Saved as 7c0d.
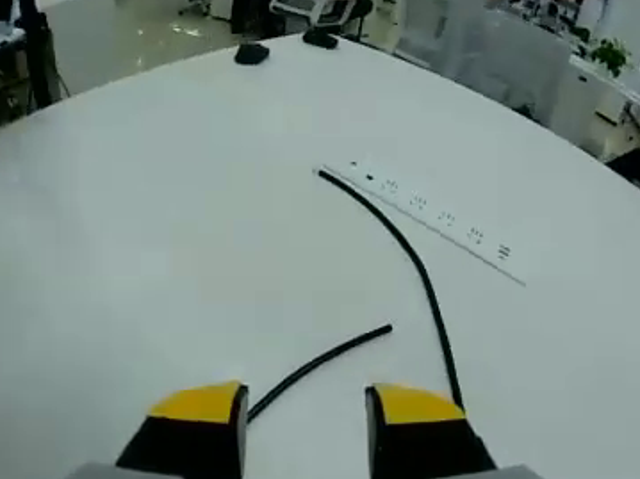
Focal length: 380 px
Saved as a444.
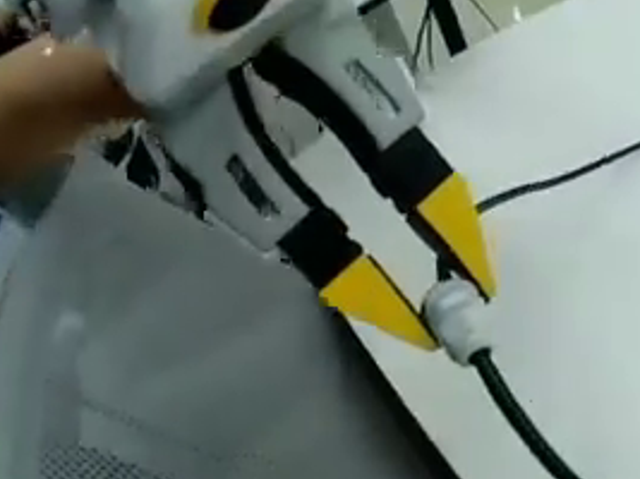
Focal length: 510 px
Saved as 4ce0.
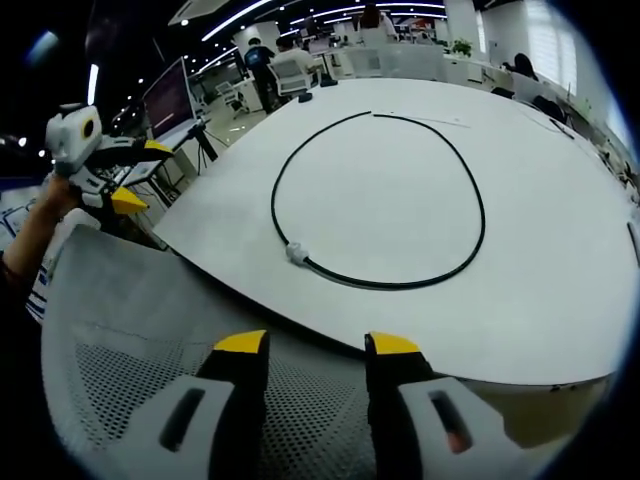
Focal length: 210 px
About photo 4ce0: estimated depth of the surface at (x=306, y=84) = 82.6 inches
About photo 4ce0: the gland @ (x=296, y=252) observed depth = 10.6 inches
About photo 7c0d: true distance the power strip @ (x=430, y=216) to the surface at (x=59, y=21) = 76.7 inches
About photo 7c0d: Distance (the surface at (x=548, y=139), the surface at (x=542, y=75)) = 15.6 inches
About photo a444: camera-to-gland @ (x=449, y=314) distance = 6.4 inches
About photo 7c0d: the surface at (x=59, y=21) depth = 50.9 inches
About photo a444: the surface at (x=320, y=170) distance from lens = 23.0 inches
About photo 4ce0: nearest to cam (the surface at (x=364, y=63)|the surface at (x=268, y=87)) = the surface at (x=364, y=63)
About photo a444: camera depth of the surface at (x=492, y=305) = 13.2 inches
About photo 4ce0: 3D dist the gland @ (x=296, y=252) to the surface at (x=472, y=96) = 36.5 inches
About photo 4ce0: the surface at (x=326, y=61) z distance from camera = 99.2 inches
